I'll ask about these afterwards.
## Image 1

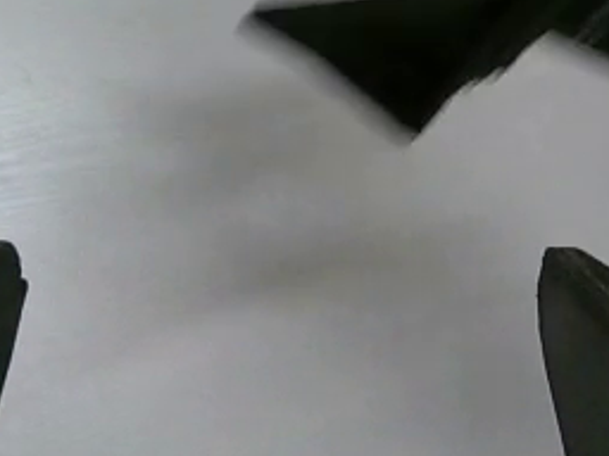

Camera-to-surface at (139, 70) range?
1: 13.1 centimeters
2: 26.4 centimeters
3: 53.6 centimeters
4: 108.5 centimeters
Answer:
3
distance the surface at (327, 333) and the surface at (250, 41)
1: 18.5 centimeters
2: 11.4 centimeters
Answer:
1
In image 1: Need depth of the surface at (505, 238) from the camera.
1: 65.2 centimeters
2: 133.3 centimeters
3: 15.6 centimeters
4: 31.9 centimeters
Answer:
1
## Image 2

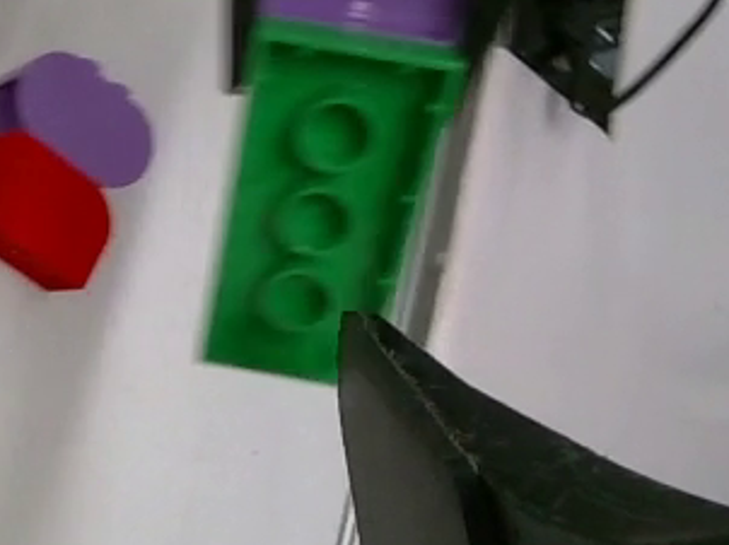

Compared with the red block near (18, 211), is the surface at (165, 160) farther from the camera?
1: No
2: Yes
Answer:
2
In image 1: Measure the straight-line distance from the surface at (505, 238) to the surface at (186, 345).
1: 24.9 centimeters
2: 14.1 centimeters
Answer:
1
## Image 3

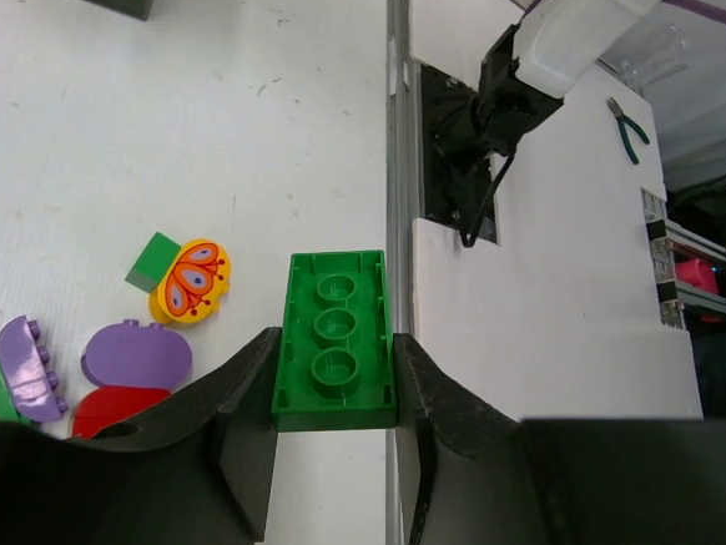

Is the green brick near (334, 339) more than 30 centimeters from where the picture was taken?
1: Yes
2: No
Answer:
2
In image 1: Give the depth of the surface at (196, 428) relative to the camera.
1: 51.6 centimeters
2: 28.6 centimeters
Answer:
1
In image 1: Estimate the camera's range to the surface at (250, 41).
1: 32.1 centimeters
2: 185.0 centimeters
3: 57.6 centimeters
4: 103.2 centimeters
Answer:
3
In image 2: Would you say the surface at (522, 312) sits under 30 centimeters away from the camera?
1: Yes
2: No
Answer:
2
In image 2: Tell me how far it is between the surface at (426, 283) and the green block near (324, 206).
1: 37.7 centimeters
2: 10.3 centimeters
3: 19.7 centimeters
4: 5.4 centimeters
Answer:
1
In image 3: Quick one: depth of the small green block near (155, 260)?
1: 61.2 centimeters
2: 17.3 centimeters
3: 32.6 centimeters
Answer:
3
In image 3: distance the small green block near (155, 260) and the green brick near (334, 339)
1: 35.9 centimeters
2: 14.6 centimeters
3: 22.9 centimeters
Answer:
3
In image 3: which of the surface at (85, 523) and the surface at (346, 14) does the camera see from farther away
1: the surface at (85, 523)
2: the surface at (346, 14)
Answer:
2
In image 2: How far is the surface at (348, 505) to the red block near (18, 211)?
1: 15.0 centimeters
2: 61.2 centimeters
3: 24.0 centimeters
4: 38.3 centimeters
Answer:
3
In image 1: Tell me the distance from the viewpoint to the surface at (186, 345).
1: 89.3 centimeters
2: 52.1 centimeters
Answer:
2
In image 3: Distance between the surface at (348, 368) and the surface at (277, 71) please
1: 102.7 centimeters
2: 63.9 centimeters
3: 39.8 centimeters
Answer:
3
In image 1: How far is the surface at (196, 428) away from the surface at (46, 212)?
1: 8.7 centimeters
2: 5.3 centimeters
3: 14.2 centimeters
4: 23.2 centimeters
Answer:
3
